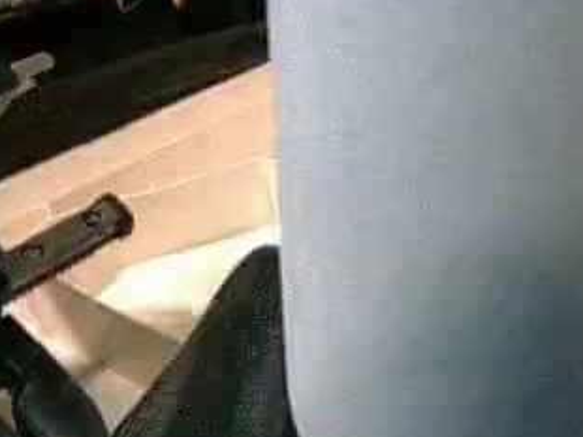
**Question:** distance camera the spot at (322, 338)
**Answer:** around 6.2 cm

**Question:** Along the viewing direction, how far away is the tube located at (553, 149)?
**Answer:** around 4.5 cm

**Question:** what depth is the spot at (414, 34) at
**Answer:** around 4.5 cm

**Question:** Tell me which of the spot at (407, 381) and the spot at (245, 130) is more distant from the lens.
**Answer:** the spot at (245, 130)

